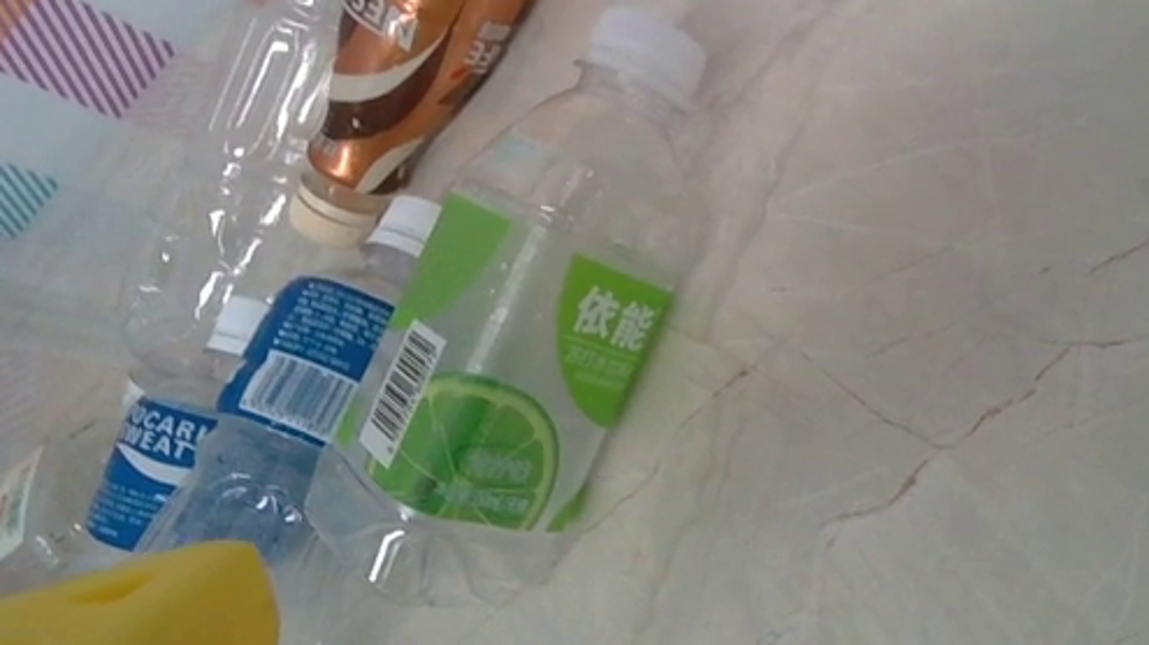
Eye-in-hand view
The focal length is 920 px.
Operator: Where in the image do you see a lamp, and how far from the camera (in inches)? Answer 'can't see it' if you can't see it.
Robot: can't see it
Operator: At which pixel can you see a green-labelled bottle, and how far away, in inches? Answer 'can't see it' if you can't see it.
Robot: (523, 365), 8.7 inches
